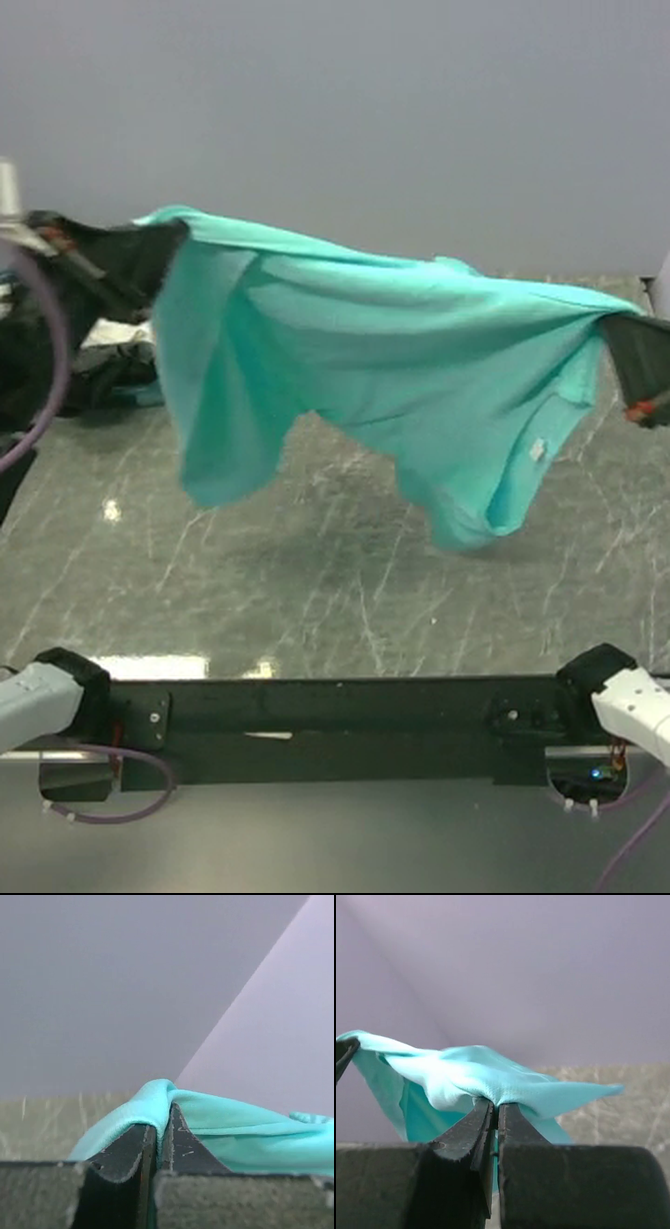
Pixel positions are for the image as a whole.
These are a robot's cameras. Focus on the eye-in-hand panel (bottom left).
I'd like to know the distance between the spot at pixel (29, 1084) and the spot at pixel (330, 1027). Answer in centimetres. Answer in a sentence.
distance from the spot at pixel (29, 1084) to the spot at pixel (330, 1027) is roughly 73.8 cm
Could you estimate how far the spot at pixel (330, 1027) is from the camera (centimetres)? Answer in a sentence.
Along the camera's viewing axis, the spot at pixel (330, 1027) is 76.1 cm out.
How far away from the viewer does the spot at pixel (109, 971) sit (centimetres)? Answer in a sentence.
The spot at pixel (109, 971) appears at a camera distance of 65.6 cm.
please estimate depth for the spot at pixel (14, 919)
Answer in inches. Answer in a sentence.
The estimated depth of the spot at pixel (14, 919) from the camera is 19.6 in.
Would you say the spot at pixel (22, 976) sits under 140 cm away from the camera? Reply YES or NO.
YES
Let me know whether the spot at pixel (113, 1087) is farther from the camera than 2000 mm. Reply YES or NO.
NO
